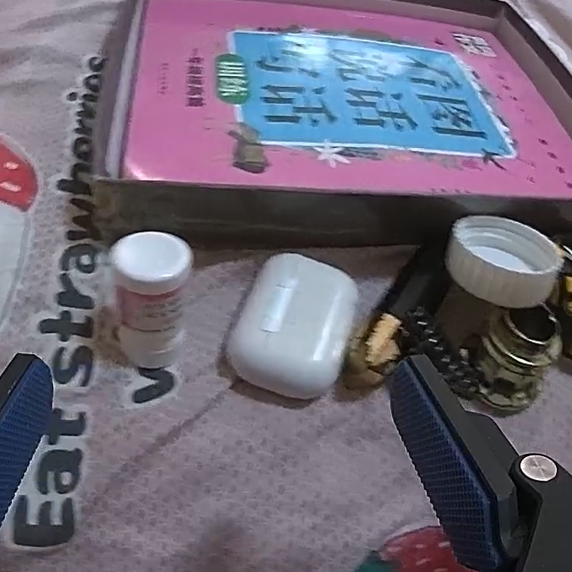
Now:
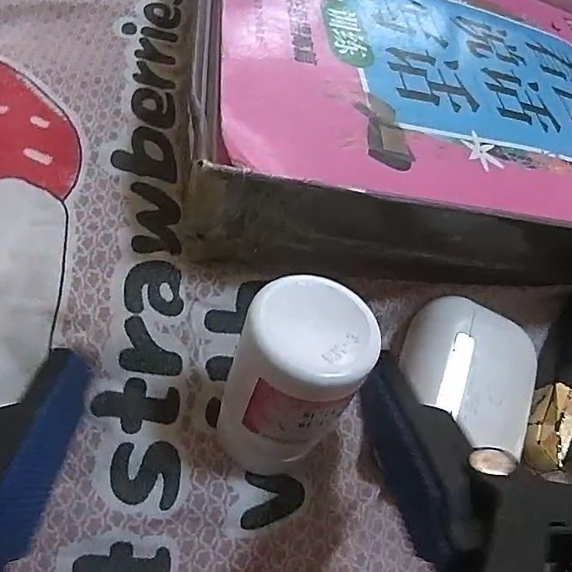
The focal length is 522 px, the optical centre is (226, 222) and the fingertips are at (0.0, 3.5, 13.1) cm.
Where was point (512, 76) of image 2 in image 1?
[375, 91]
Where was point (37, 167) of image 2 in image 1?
[10, 193]
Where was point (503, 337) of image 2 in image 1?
[324, 280]
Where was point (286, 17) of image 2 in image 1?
[184, 73]
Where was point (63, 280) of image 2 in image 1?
[24, 255]
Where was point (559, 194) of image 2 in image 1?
[402, 177]
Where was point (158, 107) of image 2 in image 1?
[89, 149]
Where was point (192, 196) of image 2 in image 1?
[98, 201]
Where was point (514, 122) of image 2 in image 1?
[368, 127]
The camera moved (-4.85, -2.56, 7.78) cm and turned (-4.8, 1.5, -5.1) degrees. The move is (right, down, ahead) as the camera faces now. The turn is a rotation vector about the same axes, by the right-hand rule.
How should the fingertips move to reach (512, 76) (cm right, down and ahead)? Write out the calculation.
Same point in image 1: (375, 91)
Lens distortion: too large to triangulate
Estimated depth ≈ 22.3 cm
Right of the camera ≈ 14.1 cm
Down from the camera ≈ -7.2 cm
Offset = (right, down, depth) − fingertips = (14.1, -7.2, 22.3) − (0.0, 3.5, 13.1) = (14.1, -10.7, 9.2) cm
Between the fingers? no
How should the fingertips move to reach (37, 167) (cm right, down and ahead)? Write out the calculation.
Same point in image 1: (10, 193)
Lens distortion: too large to triangulate
Estimated depth ≈ 14.6 cm
Right of the camera ≈ -5.5 cm
Down from the camera ≈ -1.6 cm
Offset = (right, down, depth) − fingertips = (-5.5, -1.6, 14.6) − (0.0, 3.5, 13.1) = (-5.5, -5.1, 1.5) cm
Between the fingers? no
